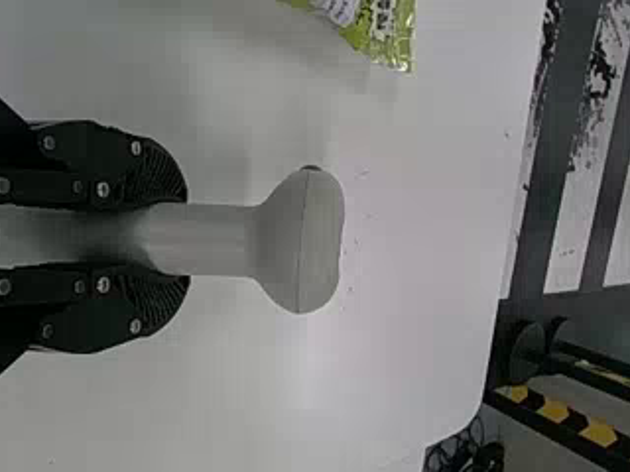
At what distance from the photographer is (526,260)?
1973 millimetres

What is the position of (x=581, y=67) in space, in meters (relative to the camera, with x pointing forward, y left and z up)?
(1.944, -1.237, 0.782)

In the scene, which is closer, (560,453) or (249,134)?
(249,134)

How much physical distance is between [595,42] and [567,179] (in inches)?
25.66

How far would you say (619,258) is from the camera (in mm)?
2631

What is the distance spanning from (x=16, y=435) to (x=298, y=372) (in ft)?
0.564

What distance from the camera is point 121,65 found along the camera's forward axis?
21.8cm

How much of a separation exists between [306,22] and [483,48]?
0.618 feet

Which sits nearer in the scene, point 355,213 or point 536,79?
point 355,213

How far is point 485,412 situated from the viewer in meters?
1.996

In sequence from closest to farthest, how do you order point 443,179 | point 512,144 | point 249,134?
1. point 249,134
2. point 443,179
3. point 512,144

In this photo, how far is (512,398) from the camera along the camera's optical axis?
2044 mm

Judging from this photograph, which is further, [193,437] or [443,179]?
[443,179]

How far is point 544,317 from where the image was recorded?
2187 millimetres

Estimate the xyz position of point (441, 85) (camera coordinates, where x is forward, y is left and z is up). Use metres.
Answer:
(0.353, -0.106, 0.126)

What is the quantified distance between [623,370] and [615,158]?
1.138 m

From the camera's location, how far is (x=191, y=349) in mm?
267

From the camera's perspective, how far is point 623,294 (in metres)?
2.771

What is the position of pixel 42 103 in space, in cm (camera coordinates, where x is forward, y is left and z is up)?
(20.2, 12.9, 6.3)

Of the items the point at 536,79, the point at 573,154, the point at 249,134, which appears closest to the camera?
the point at 249,134

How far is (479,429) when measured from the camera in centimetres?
198.9

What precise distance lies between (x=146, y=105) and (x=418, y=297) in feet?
0.888

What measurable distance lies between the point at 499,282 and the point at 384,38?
0.979 feet
